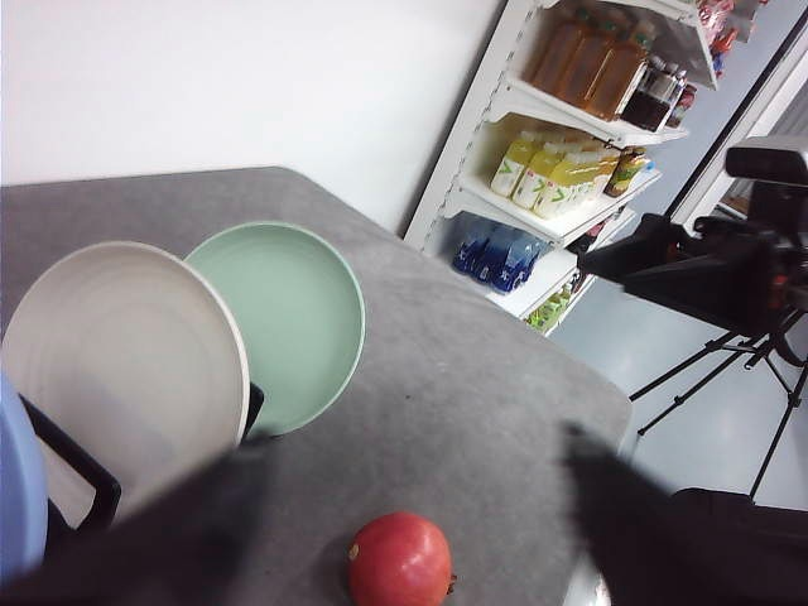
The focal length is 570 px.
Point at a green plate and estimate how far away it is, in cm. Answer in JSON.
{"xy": [291, 291], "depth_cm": 56.3}
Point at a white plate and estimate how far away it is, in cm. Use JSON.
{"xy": [124, 347], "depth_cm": 42.5}
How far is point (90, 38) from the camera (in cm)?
68.9
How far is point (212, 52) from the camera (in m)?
0.849
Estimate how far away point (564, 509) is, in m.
0.096
